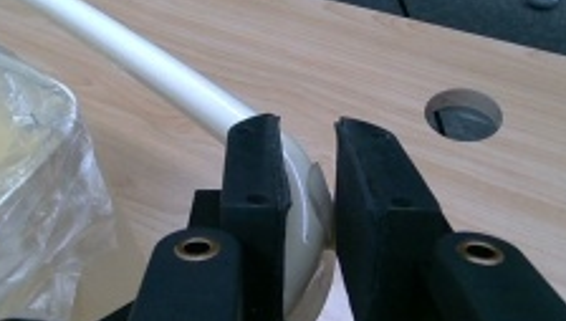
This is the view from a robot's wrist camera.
Measure the straight-line distance from the spot at pixel (29, 178) to the spot at pixel (319, 122). Give it in mm.
Answer:
About 232 mm.
How far apart are the spot at pixel (112, 125) and the spot at pixel (372, 195) in real space, point to point? Give it in mm.
Answer:
My estimate is 360 mm.
How far is the spot at pixel (253, 195) from me, looking through this camera? Give it in mm.
Answer:
Somewhere near 77 mm.
The spot at pixel (112, 125): less than 300 mm from camera? Yes or no?
Answer:
No.
How far is the spot at pixel (258, 157) from me, looking through this camera? Give it in mm.
Answer:
88 mm from the camera.
Please compute the straight-line distance between the spot at pixel (132, 195) and the spot at pixel (253, 195). Give it in mm.
Answer:
I'd say 303 mm.
Can you tell how far the spot at pixel (132, 195) is from the camera? Give it in mm.
Answer:
364 mm, roughly.
So how far away from us is the spot at pixel (29, 178) in this picture? Give it in mm.
Answer:
It's 188 mm away.
